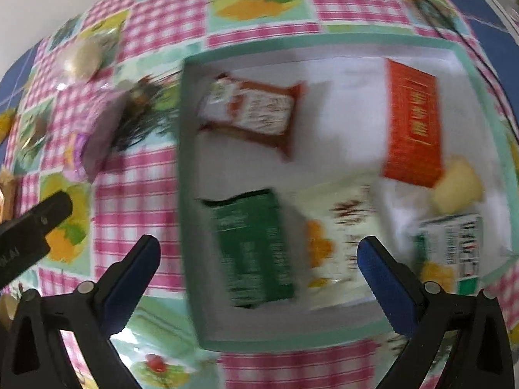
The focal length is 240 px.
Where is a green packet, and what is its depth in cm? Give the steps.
Position in the image: (252, 246)
Opposite edges: (219, 256), (287, 240)
Span in pixels = sqrt((287 - 219)^2 + (256 - 240)^2) = 70 px
True span ≈ 4.4 cm
Distance from the camera = focal length * true span / span in pixels = 240 * 4.4 / 70 = 15.1 cm
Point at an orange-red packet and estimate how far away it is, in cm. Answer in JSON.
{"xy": [412, 123], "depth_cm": 16.4}
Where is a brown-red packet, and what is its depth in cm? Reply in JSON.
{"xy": [252, 115], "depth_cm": 16.7}
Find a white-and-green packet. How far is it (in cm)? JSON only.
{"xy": [449, 250], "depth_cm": 11.8}
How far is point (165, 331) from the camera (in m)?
0.155
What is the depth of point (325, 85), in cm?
19.4
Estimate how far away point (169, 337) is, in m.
0.153
